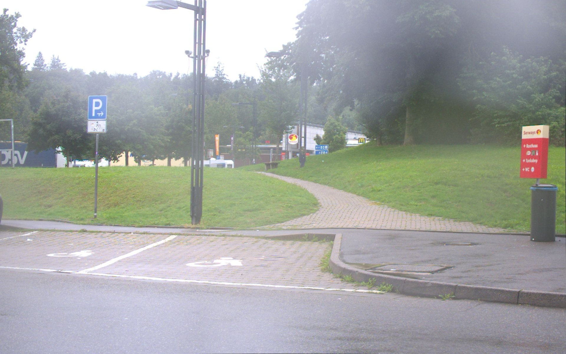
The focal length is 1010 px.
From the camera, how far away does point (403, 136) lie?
50304 mm

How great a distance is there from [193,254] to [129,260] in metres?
1.28

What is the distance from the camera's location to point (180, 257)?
54.9 ft

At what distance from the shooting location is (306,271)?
14613 mm

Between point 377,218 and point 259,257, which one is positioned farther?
point 377,218

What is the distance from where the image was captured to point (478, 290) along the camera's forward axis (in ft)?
36.1

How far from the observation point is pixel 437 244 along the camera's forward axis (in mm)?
17092

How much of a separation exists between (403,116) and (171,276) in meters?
37.9

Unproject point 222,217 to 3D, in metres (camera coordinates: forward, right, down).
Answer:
(24.34, -1.41, 1.05)

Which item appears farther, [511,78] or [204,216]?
[511,78]

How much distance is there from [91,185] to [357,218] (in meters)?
10.2

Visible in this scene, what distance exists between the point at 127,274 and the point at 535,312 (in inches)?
248

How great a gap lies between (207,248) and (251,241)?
1293mm

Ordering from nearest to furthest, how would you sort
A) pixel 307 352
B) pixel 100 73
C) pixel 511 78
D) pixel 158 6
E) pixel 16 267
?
pixel 307 352 < pixel 16 267 < pixel 158 6 < pixel 100 73 < pixel 511 78

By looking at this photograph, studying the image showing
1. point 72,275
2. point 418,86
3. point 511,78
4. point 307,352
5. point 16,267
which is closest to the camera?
point 307,352

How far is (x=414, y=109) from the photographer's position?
50.2 m

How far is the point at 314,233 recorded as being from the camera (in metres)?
19.4

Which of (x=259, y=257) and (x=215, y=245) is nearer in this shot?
(x=259, y=257)

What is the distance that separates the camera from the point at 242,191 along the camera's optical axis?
27162mm

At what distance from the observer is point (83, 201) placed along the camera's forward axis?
28.8 metres

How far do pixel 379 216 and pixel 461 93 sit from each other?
27.0 m

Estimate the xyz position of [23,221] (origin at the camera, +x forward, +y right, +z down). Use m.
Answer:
(24.55, -6.26, 1.17)

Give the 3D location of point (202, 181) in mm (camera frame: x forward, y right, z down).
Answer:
(28638, -2227, 234)
